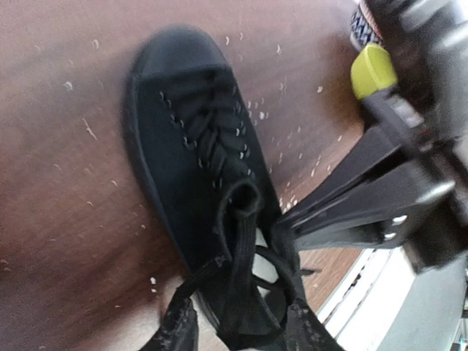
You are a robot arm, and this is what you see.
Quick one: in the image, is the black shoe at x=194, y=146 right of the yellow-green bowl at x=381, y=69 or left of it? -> left
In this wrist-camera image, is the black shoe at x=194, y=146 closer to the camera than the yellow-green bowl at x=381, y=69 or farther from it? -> closer
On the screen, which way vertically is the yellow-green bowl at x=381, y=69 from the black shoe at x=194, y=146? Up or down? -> up
